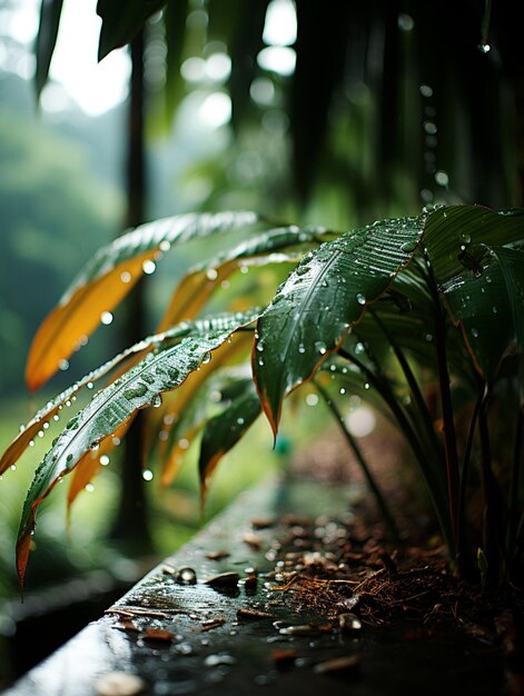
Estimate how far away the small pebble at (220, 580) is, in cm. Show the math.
Opposite edges: (204, 583), (239, 577)
Physical size ≈ 3.5 cm
Apparent size = √((239 - 204)² + (583 - 577)²) = 36 px
Focal length ≈ 680 px
Distance from the camera = focal length · physical size / apparent size = 680 · 3.5 / 36 = 66.1 cm
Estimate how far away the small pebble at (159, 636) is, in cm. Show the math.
Opposite edges: (143, 633), (173, 637)
Physical size ≈ 2.3 cm
Apparent size = √((173 - 143)² + (637 - 633)²) = 30 px
Distance from the camera = focal length · physical size / apparent size = 680 · 2.3 / 30 = 52.1 cm
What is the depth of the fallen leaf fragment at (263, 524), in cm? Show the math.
Opposite edges: (251, 525), (274, 521)
Physical size ≈ 3.4 cm
Apparent size = √((274 - 251)² + (525 - 521)²) = 23 px
Distance from the camera = focal length · physical size / apparent size = 680 · 3.4 / 23 = 100.5 cm
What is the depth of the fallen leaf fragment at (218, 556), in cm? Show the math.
Opposite edges: (205, 557), (229, 554)
Physical size ≈ 2.8 cm
Apparent size = √((229 - 205)² + (557 - 554)²) = 24 px
Distance from the camera = focal length · physical size / apparent size = 680 · 2.8 / 24 = 79.3 cm
